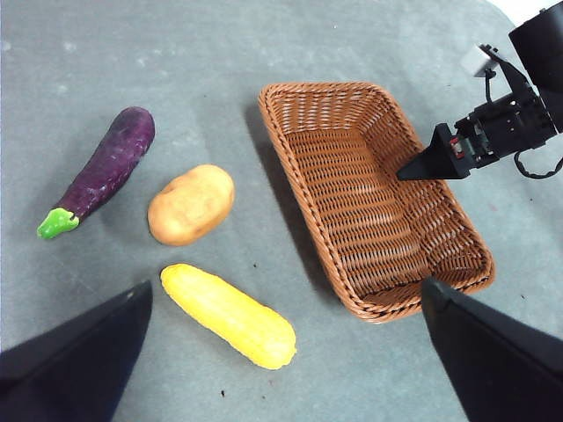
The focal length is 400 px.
Q: If an object sitting exactly at the photo's centre swapped places with the eggplant, which way would the eggplant move, right or left?
(a) left
(b) right
A: b
Q: Suppose the eggplant gets bumped rightward in the photo. Does that move it toward the centre?
(a) yes
(b) no
A: a
